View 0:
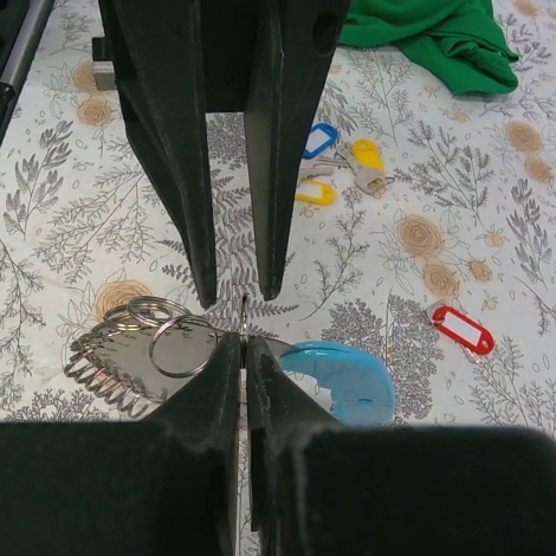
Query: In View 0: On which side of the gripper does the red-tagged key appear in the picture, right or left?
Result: right
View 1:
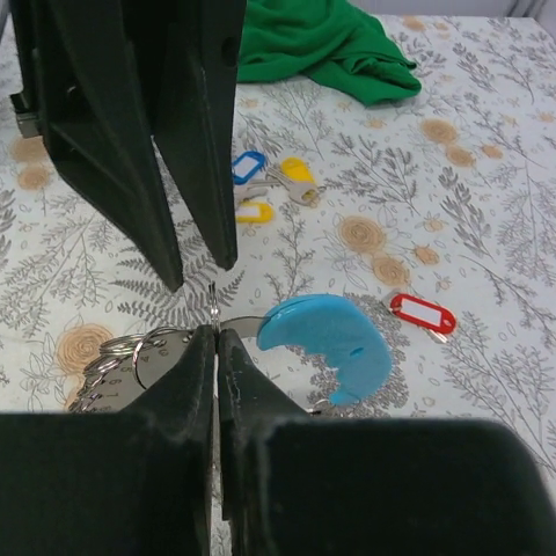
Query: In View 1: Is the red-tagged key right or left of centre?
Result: right
